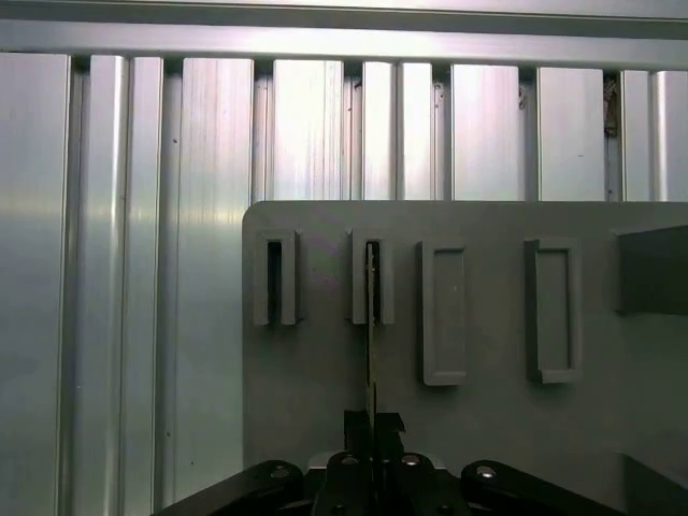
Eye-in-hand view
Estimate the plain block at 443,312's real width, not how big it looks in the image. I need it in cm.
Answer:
Looks like 1.8cm.
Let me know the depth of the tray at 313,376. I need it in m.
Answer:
I'd say 0.177m.
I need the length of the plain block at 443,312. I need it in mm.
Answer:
It comes to about 58mm.
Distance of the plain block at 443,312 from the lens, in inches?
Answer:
It's 6.7in away.
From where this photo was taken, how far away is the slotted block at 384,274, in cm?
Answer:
Maybe 15.6cm.
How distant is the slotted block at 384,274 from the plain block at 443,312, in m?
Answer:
0.033m
